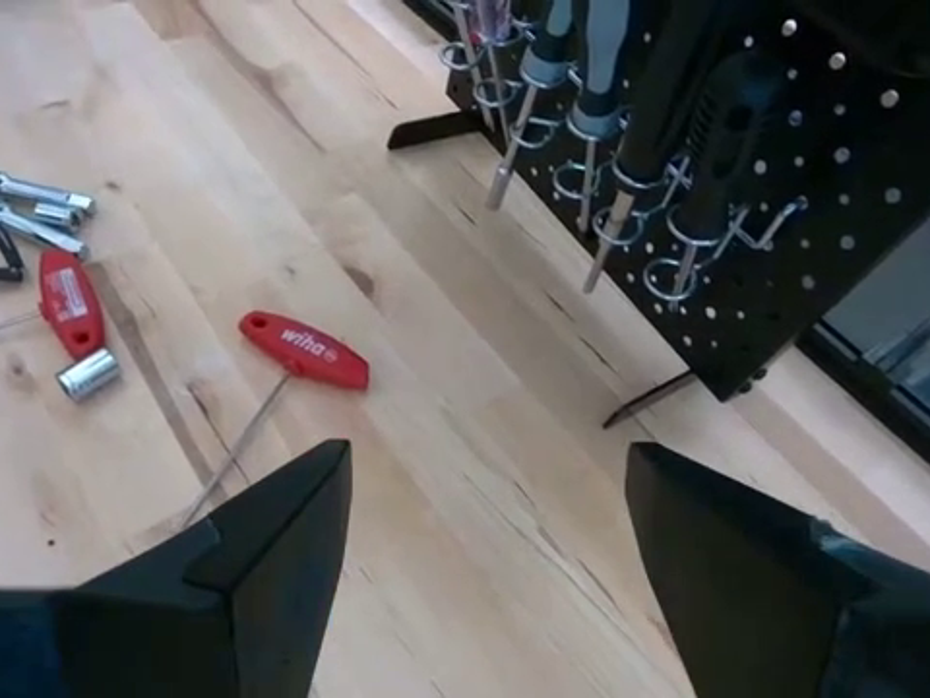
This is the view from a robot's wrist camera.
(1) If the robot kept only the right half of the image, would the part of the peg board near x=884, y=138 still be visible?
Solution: yes
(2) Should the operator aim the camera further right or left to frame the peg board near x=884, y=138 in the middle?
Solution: right
